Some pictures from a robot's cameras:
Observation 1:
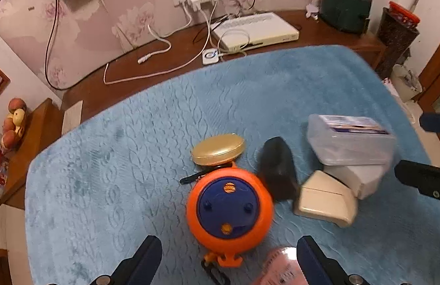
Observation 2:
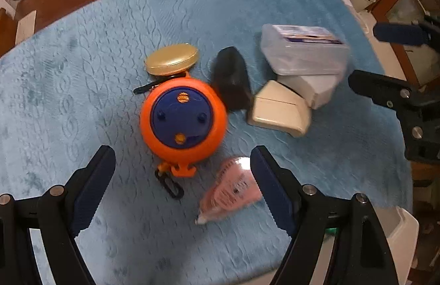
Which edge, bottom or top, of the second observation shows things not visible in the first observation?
bottom
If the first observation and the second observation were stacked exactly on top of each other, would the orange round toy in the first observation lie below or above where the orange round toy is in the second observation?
below
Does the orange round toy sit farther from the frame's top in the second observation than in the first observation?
no
